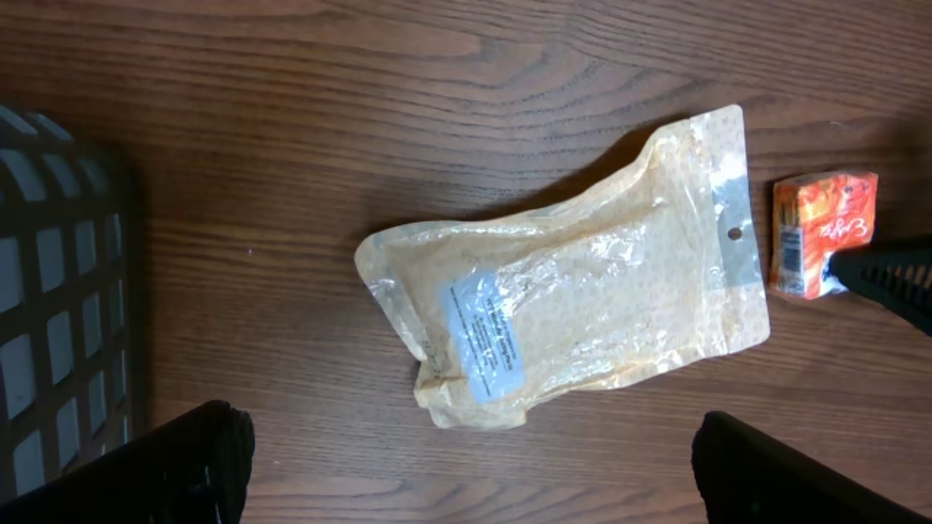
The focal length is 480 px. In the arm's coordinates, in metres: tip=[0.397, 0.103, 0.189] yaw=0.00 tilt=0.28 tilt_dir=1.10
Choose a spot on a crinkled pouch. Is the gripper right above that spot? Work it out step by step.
Crinkled pouch: at (580, 293)
Where the gripper would land: (426, 262)
Error right in the image ≈ 0.086 m
Error up in the image ≈ -0.020 m
Image right, in the arm's axes = (cos(yaw), sin(yaw)) = (cos(0.00), sin(0.00)) = (1.000, 0.000)
Image up, in the arm's axes = (-sin(yaw), cos(yaw)) = (0.000, 1.000)
Move = error right × image right + error up × image up = 0.086 × (1.000, 0.000) + (-0.020) × (0.000, 1.000) = (0.086, -0.020) m
Goal = tip + move = (0.397, 0.103) + (0.086, -0.020) = (0.483, 0.083) m
Distance to move = √(0.086² + (-0.020)²) = 0.088 m
Lined up (within 0.02 m)? 0.088 ≥ 0.02, so no
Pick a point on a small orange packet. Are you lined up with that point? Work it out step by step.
Small orange packet: at (826, 201)
Where the gripper would land: (426, 262)
Error right in the image ≈ 0.240 m
Error up in the image ≈ 0.031 m
Image right, in the arm's axes = (cos(yaw), sin(yaw)) = (cos(0.00), sin(0.00)) = (1.000, 0.000)
Image up, in the arm's axes = (-sin(yaw), cos(yaw)) = (0.000, 1.000)
Move = error right × image right + error up × image up = 0.240 × (1.000, 0.000) + 0.031 × (0.000, 1.000) = (0.240, 0.031) m
Goal = tip + move = (0.397, 0.103) + (0.240, 0.031) = (0.637, 0.134) m
Distance to move = √(0.240² + 0.031²) = 0.242 m
Lined up (within 0.02 m)? 0.242 ≥ 0.02, so no
